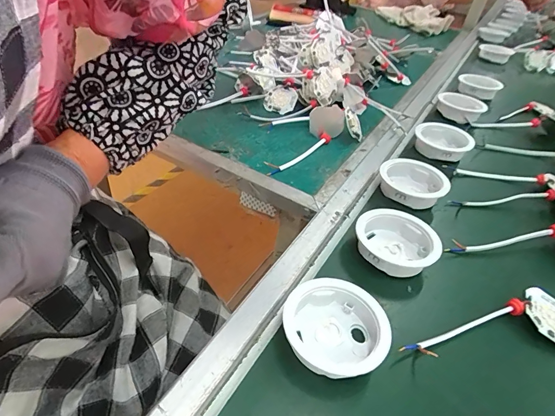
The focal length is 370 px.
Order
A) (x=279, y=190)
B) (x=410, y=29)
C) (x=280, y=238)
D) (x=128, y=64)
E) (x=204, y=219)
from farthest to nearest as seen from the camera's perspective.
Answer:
(x=204, y=219)
(x=410, y=29)
(x=280, y=238)
(x=279, y=190)
(x=128, y=64)

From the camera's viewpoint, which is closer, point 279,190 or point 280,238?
point 279,190

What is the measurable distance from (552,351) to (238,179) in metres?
0.330

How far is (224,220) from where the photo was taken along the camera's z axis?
145.4 centimetres

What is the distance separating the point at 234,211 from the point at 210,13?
120.6cm

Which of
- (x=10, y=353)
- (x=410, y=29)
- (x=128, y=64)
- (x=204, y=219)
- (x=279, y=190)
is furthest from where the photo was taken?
(x=204, y=219)

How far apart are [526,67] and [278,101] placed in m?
0.738

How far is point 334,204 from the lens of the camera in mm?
382

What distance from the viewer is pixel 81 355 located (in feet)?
0.914

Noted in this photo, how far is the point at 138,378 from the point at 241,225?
1.117m

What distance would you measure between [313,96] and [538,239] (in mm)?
329

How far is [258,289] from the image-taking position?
0.282 m

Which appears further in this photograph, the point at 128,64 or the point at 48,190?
the point at 128,64

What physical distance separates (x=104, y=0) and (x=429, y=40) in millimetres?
935

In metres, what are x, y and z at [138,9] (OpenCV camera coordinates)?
(-0.105, -0.150, 0.268)

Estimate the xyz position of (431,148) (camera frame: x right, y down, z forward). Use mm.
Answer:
(202, -78, 499)

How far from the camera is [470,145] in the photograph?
0.491 metres

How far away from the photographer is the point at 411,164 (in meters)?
0.448

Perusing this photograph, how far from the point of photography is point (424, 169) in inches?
17.30

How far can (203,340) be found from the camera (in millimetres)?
368

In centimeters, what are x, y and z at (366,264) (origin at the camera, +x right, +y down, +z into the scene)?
(8.1, 5.2, 34.2)

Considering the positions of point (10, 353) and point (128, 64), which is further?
point (128, 64)

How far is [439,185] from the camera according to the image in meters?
0.422
